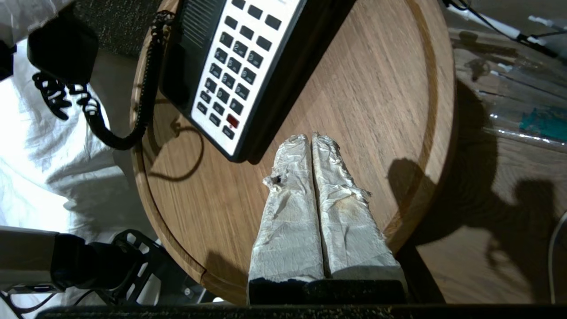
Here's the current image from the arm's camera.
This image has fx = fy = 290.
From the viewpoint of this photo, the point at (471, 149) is 66.5 cm away.
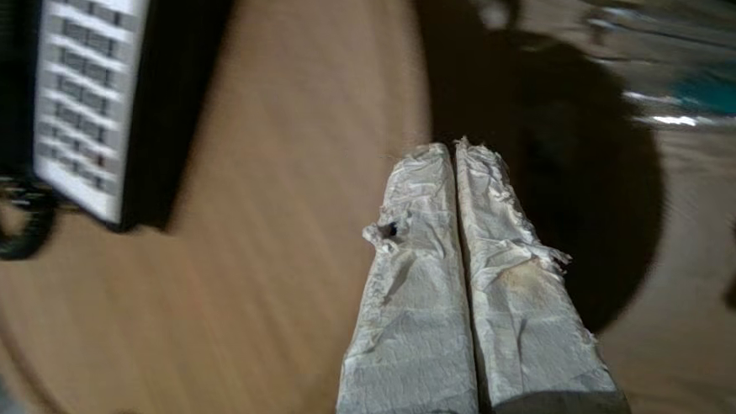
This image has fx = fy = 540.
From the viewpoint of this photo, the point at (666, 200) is 68.5 cm away.
